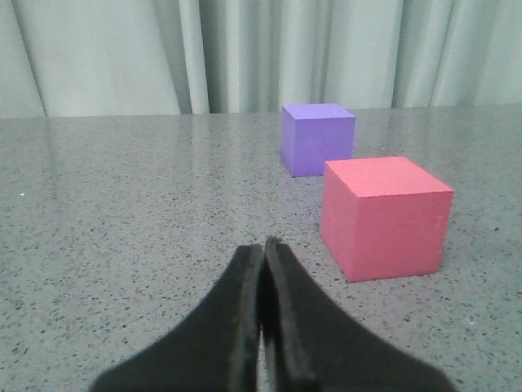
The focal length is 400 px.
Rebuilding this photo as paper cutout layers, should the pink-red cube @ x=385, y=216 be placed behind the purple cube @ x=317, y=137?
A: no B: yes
A: no
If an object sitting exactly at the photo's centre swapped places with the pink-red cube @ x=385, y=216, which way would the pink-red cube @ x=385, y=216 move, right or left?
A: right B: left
B: left
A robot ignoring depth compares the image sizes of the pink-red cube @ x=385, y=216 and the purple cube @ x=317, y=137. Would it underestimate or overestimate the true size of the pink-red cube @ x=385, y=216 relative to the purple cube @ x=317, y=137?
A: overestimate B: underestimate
A: overestimate
